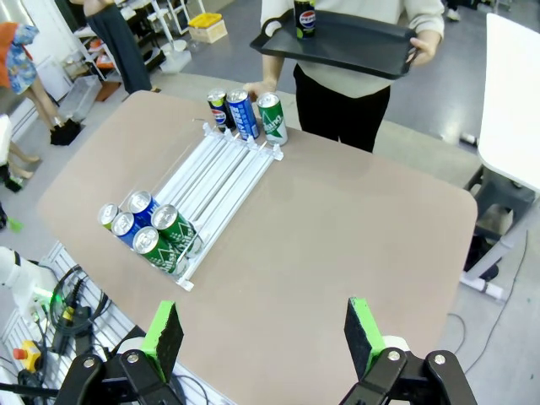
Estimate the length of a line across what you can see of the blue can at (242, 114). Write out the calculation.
Actual size ≈ 5.0 cm
Endpoints: (233, 117), (253, 111)
Apparent size = sqrt((253 - 233)^2 + (117 - 111)^2) = 21 px
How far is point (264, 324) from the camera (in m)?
0.527
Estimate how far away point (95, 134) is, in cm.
96.4
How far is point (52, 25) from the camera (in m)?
2.516
